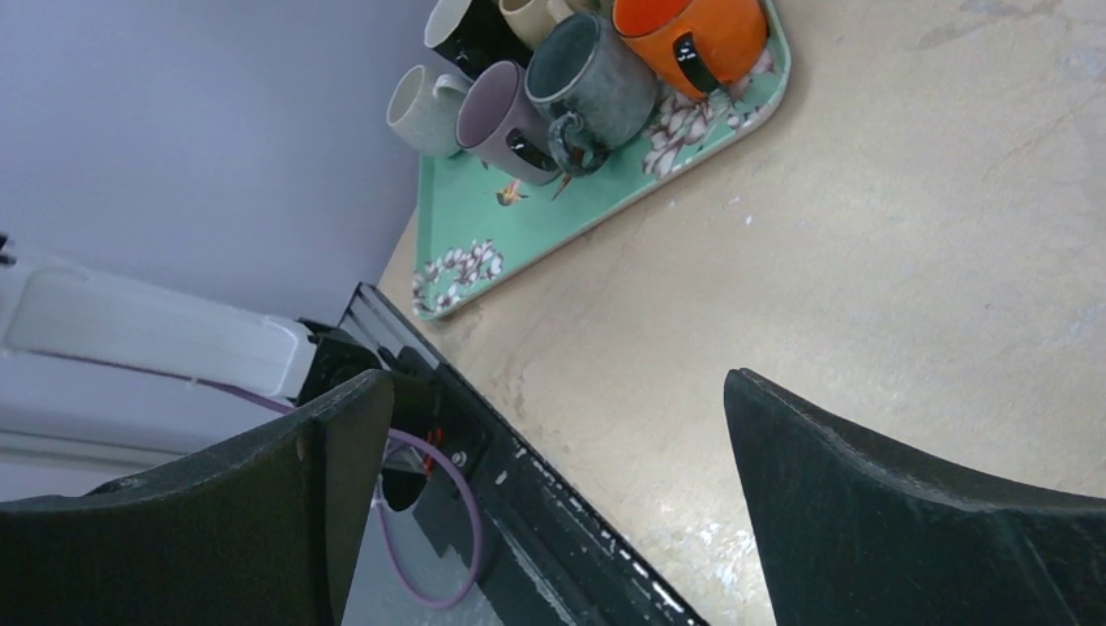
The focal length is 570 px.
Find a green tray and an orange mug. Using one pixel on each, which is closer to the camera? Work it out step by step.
Green tray: pixel (497, 222), depth ≈ 59.8 cm
Orange mug: pixel (697, 38), depth ≈ 38.0 cm
Depths: 38.0 < 59.8
Closer to the camera: orange mug
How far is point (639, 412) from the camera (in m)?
0.405
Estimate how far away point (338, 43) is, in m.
0.657
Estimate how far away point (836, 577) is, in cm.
8.9
